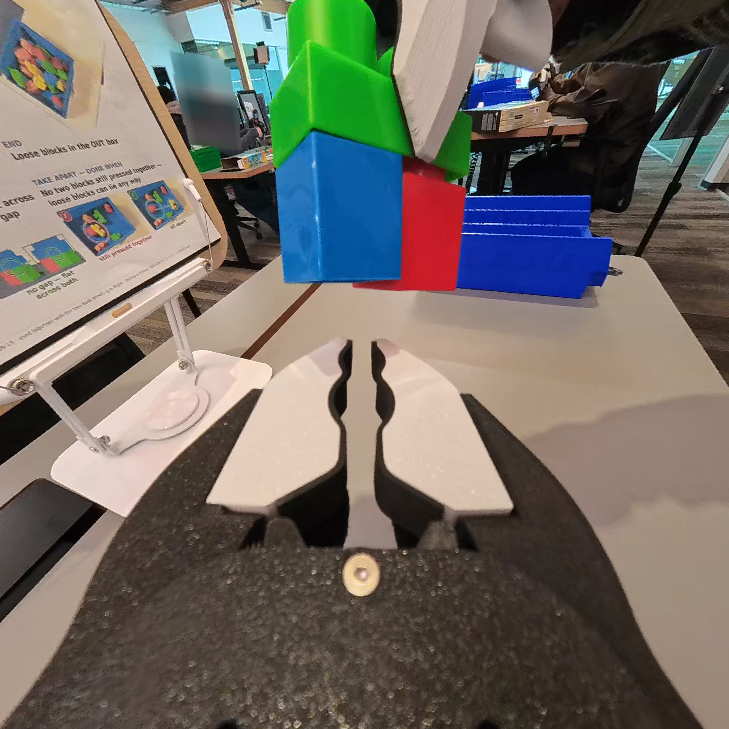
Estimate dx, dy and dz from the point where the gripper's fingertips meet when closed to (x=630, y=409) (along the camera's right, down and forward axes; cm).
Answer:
(28.7, 5.8, 18.6)

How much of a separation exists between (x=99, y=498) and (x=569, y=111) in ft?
6.811

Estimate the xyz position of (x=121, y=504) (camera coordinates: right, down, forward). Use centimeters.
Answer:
(-23.8, 13.7, 29.9)

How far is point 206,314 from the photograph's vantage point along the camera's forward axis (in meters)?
0.572

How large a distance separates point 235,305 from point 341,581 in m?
0.611

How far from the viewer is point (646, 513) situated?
0.829 ft

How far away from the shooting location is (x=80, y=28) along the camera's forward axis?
0.805 ft

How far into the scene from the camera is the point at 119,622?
4.7 centimetres

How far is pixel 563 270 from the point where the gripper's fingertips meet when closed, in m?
0.465

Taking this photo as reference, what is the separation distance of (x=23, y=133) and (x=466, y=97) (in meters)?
2.803

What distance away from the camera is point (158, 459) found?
33.4 cm

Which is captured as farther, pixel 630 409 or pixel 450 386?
pixel 630 409

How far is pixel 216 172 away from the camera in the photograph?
204.1 centimetres

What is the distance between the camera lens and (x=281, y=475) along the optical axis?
0.226 feet

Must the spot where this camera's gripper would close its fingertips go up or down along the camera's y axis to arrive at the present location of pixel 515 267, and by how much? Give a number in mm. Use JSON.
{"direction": "up", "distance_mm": 146}

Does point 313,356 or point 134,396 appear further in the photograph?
point 134,396

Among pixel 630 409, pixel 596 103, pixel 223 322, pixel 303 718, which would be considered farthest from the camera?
pixel 596 103

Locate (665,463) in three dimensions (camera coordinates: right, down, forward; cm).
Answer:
(27.7, 9.2, 28.2)

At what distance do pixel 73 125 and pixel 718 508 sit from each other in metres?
0.605

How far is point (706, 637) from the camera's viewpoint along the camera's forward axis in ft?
0.644

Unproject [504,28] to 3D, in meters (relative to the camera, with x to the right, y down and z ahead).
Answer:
(0.041, -0.098, 0.089)

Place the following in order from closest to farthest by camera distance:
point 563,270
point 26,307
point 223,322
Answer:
point 26,307, point 563,270, point 223,322

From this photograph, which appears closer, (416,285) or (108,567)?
(108,567)

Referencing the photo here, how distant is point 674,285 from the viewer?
177.9cm

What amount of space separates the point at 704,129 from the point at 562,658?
207.7 cm

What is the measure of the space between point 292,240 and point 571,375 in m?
0.393

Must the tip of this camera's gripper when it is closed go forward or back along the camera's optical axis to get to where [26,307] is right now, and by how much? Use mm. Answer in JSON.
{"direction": "forward", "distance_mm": 74}
